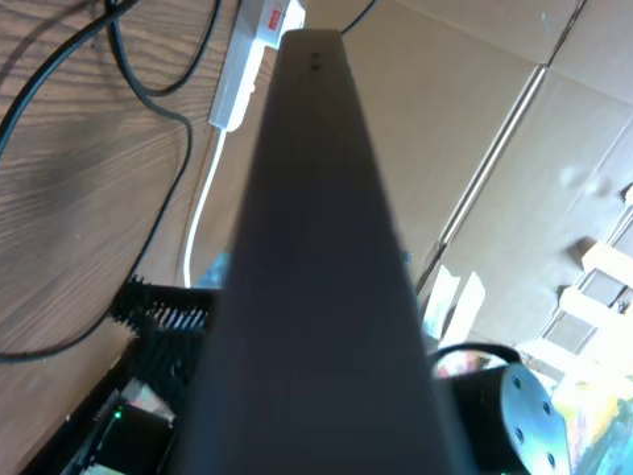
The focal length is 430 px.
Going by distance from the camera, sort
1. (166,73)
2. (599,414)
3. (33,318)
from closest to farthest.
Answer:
(33,318) → (166,73) → (599,414)

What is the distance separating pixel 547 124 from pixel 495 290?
1.227 feet

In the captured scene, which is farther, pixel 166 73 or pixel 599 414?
pixel 599 414

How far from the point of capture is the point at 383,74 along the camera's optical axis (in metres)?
0.84

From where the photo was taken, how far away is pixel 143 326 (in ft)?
0.80

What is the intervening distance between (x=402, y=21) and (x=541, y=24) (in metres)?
0.25

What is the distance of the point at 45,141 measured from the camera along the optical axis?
22.1 cm

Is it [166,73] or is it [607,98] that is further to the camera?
[607,98]

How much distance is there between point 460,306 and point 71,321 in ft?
2.81

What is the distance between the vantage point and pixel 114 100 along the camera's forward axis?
269mm

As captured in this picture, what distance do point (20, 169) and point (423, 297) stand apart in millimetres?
903

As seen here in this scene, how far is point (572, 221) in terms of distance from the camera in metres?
0.90

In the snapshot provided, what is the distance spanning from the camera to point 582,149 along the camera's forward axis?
85.3 cm

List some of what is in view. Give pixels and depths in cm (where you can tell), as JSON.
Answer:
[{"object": "socket", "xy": [245, 60], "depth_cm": 44.1}, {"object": "phone", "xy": [311, 264]}]

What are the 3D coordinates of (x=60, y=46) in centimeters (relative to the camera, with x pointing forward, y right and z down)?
(20.3, -12.3, -9.2)

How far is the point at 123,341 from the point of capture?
0.49 metres

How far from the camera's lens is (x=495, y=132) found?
0.86 metres

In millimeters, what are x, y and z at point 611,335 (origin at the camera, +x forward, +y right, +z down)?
(993, 685, 229)
